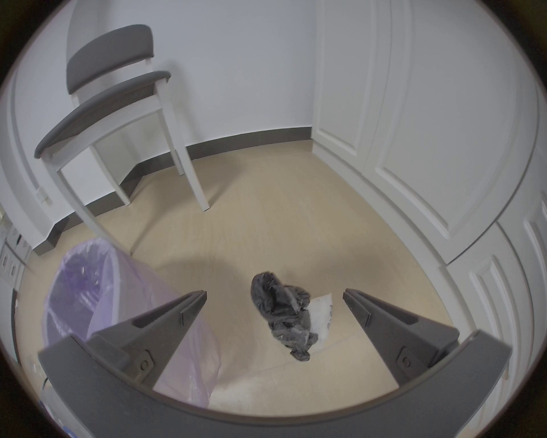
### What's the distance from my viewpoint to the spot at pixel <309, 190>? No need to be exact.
about 55 cm

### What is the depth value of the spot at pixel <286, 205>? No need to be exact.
about 51 cm

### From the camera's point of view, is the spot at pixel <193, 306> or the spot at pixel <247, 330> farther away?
the spot at pixel <247, 330>

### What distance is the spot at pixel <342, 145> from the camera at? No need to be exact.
about 53 cm

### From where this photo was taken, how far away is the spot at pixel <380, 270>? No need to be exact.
about 33 cm

